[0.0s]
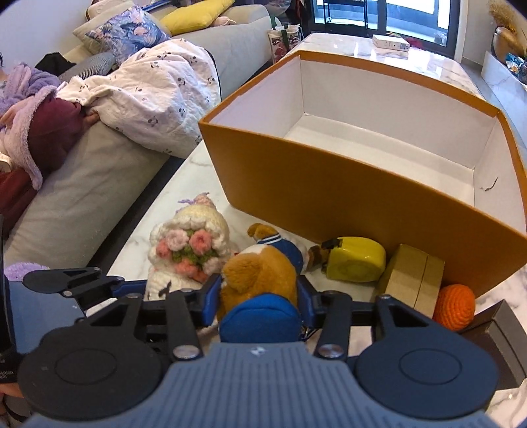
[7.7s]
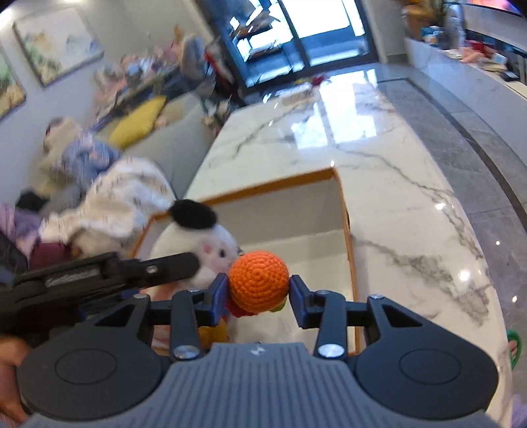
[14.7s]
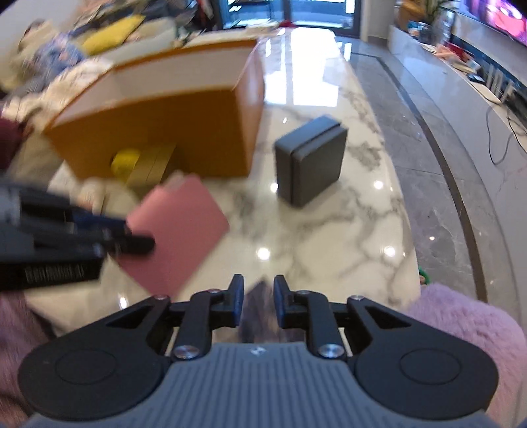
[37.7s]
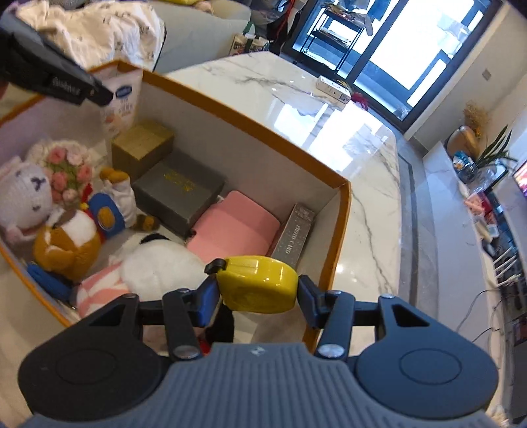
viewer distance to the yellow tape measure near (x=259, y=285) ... 11.5 centimetres
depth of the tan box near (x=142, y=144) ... 22.6 centimetres
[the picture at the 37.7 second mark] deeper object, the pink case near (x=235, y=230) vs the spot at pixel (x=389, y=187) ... The spot at pixel (x=389, y=187)
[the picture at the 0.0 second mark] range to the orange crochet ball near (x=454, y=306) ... 14.1 centimetres
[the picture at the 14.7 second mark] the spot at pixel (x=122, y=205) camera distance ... 29.1 centimetres
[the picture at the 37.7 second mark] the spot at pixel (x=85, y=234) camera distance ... 15.7 centimetres
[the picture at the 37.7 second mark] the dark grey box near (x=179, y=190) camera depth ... 24.0 centimetres
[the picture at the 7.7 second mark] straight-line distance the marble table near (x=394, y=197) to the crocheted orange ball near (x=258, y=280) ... 33.1 centimetres
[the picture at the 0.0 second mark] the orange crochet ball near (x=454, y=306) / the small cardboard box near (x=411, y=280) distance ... 5.2 centimetres
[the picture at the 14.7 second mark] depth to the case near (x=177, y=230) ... 19.3 centimetres
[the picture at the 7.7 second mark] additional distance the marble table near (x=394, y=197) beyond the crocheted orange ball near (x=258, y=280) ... 23.9 centimetres
